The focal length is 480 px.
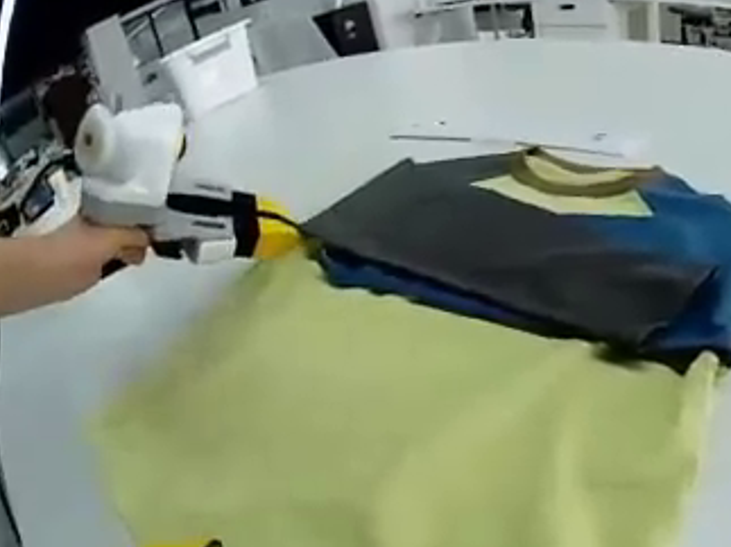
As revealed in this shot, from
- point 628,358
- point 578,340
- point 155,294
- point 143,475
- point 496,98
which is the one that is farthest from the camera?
point 496,98

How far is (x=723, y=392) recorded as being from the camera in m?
0.172

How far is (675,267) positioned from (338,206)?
0.902 ft

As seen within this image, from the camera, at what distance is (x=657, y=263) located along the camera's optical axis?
247 mm

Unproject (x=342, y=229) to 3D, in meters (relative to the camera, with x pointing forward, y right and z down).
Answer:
(0.380, -0.019, -0.035)

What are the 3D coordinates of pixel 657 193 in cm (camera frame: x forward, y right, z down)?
(31.0, 21.6, -6.8)

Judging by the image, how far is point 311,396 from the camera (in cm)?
26.2

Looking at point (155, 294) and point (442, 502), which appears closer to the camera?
point (442, 502)

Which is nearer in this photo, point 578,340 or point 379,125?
point 578,340

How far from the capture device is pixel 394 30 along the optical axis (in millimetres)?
2614

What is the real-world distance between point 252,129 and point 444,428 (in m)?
0.805

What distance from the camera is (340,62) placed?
129.0cm

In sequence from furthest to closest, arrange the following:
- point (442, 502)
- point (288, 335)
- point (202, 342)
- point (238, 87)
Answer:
point (238, 87) > point (202, 342) > point (288, 335) > point (442, 502)

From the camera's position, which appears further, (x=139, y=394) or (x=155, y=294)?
(x=155, y=294)

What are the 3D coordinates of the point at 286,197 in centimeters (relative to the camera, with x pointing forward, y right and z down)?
(52.4, -9.0, -8.4)

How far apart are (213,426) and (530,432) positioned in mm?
184

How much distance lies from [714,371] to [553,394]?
81 millimetres

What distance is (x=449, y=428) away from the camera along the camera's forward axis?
0.212 meters

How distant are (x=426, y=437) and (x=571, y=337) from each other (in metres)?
0.093

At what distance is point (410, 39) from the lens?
270.2cm

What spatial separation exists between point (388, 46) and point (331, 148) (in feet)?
7.627

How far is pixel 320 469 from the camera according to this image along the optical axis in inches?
8.63

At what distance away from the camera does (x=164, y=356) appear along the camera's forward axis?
353 mm
